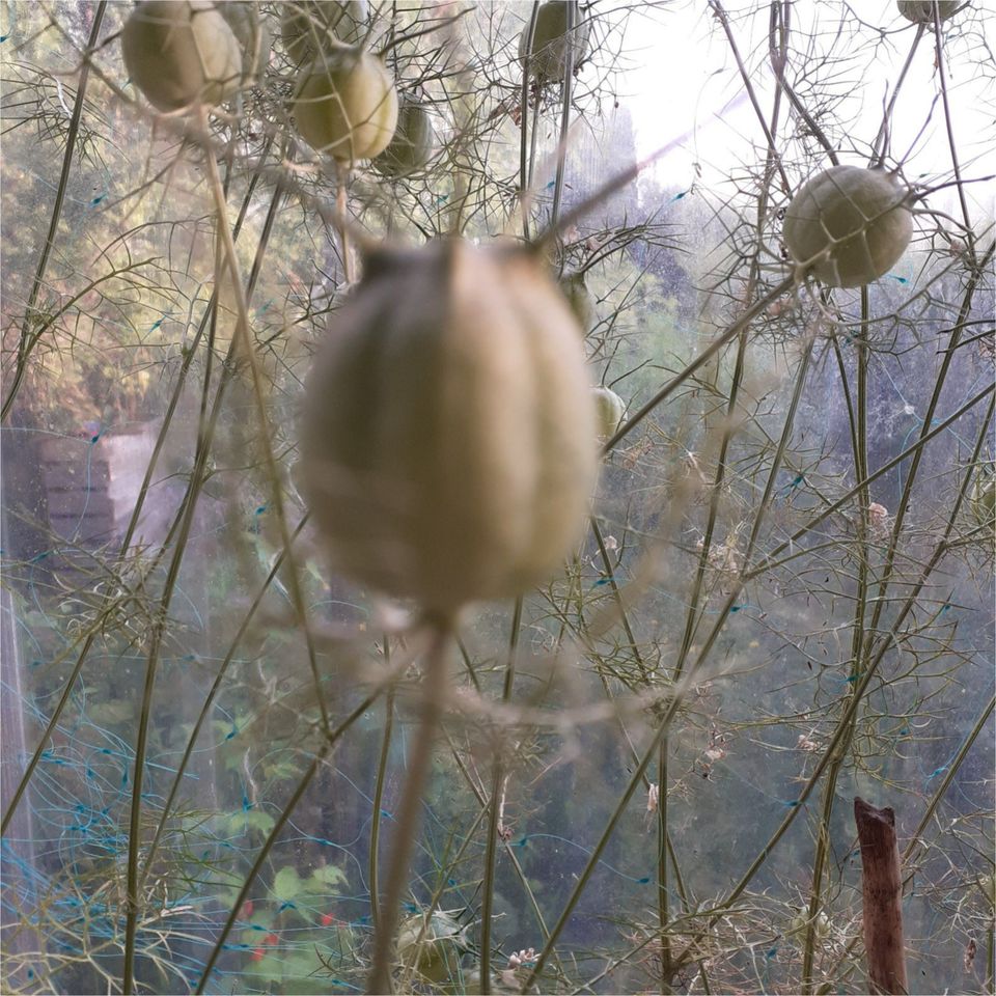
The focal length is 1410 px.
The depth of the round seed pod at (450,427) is 9.4 centimetres.
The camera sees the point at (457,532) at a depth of 9.4 centimetres.
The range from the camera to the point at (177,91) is 12.6 centimetres.
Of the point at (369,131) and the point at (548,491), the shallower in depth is the point at (548,491).
